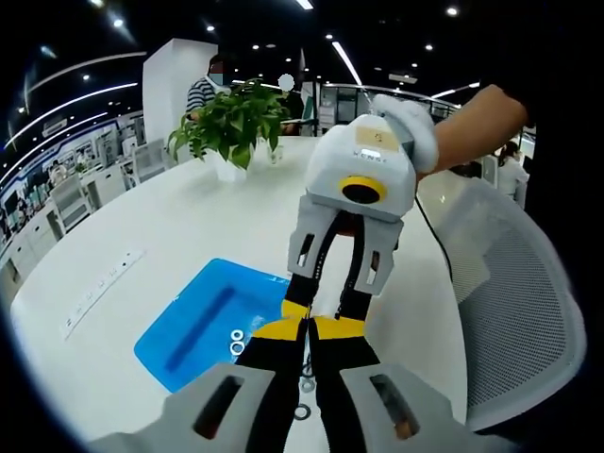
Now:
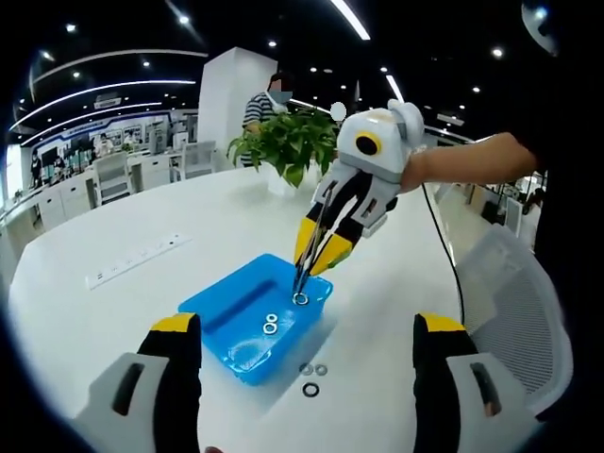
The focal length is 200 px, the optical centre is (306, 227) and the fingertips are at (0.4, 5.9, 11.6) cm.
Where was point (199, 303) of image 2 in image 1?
[153, 337]
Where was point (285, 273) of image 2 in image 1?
[242, 275]
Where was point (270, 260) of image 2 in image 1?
[220, 264]
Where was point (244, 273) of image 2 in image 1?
[196, 287]
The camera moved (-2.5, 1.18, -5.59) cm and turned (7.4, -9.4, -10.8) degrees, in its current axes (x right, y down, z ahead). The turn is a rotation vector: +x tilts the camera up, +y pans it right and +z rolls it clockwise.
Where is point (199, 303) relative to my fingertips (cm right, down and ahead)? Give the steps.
Same point in image 1: (153, 337)
Lens distortion: too large to triangulate
Depth: about 20.9 cm
Right of the camera: about -13.2 cm
Down from the camera: about 9.4 cm
Offset = (right, down, depth) - fingertips = (-13.2, 9.4, 20.9) - (0.4, 5.9, 11.6) = (-13.6, 3.5, 9.3) cm
Between the fingers? no
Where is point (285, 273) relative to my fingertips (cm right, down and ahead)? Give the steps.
Same point in image 1: (242, 275)
Lens distortion: too large to triangulate
Depth: about 29.6 cm
Right of the camera = (x - centre x) * depth / focal length = (285 - 306) * 29.6 / 200 = -3.1 cm
Down from the camera = (y - centre y) * depth / focal length = (273 - 227) * 29.6 / 200 = 6.8 cm
Offset = (right, down, depth) - fingertips = (-3.1, 6.8, 29.6) - (0.4, 5.9, 11.6) = (-3.5, 0.9, 18.0) cm
Between the fingers? no
